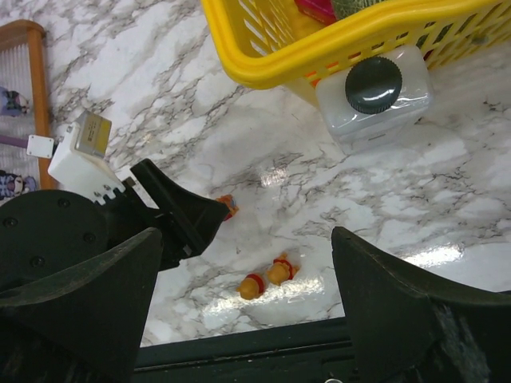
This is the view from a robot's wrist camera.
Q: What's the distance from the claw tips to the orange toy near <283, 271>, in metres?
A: Approx. 0.227 m
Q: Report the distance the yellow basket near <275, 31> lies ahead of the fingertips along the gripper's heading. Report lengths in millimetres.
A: Approx. 209 mm
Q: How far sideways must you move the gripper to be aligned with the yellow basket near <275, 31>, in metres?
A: Right 0.024 m
